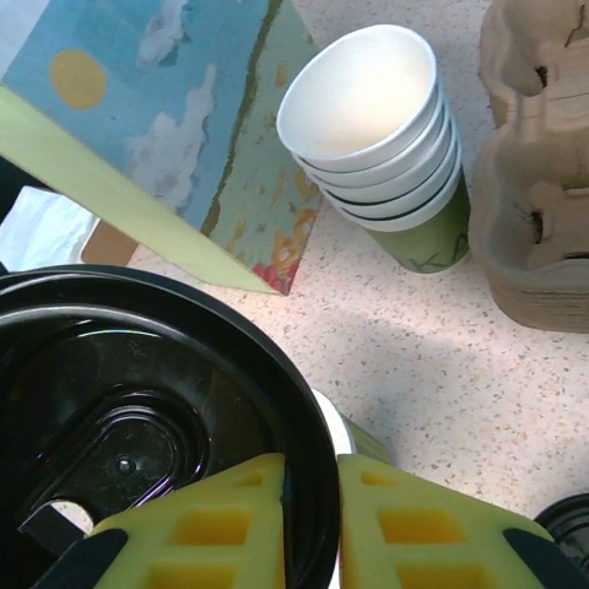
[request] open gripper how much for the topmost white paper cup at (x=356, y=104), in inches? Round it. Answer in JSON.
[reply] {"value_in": 3}
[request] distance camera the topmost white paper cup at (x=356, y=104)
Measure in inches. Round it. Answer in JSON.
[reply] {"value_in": 11}
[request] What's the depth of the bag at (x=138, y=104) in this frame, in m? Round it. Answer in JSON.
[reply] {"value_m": 0.29}
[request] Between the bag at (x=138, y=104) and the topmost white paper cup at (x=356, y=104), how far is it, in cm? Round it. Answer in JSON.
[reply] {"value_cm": 13}
